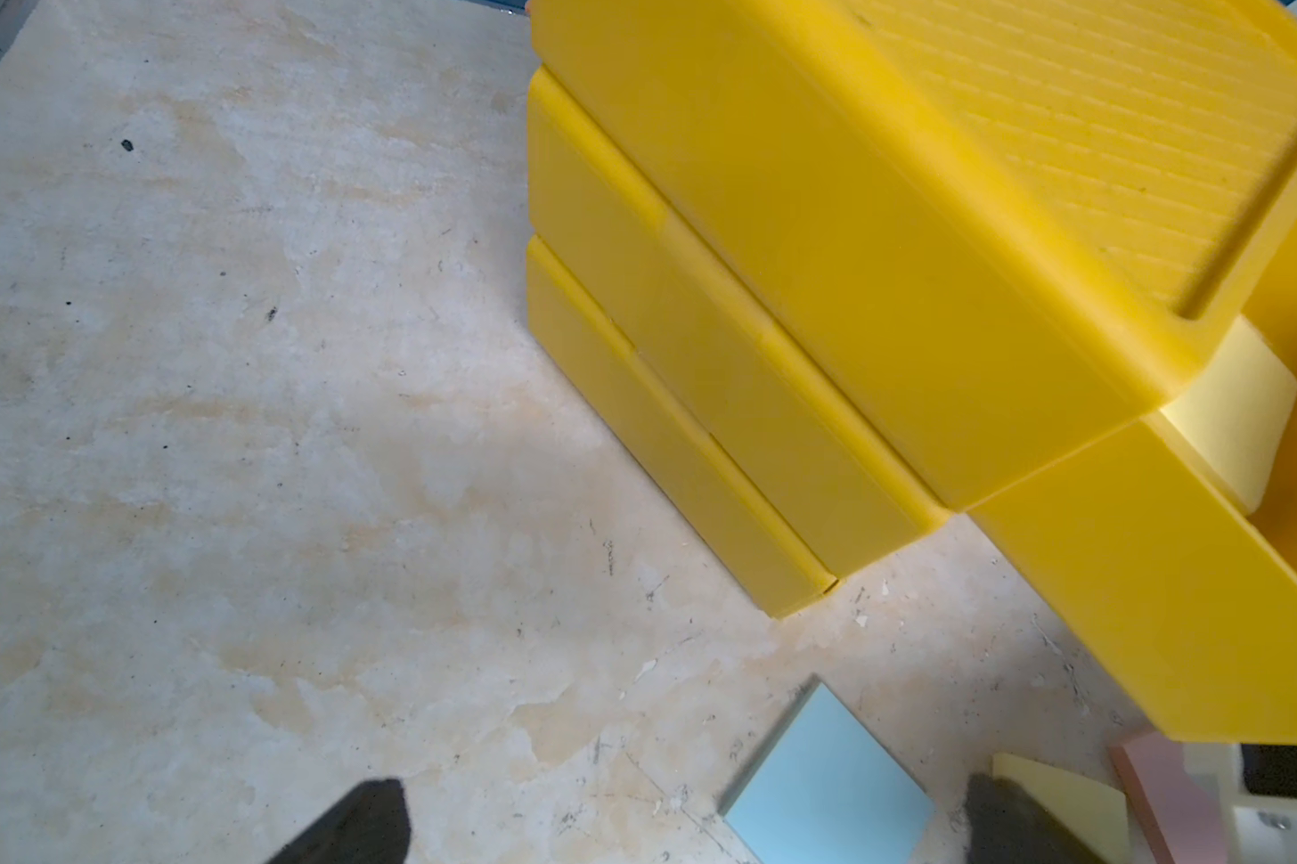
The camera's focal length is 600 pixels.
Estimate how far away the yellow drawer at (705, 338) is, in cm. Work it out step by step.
Real span ≈ 18.9 cm
Edges: (529, 144), (896, 549)
Apparent span = √((896 − 529)² + (549 − 144)²) = 547 px
Distance from the camera = focal length × real span ÷ apparent span = 600 × 18.9 ÷ 547 = 20.7 cm
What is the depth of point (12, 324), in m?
0.278
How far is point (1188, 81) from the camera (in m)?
0.170
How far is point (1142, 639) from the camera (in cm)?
15.8
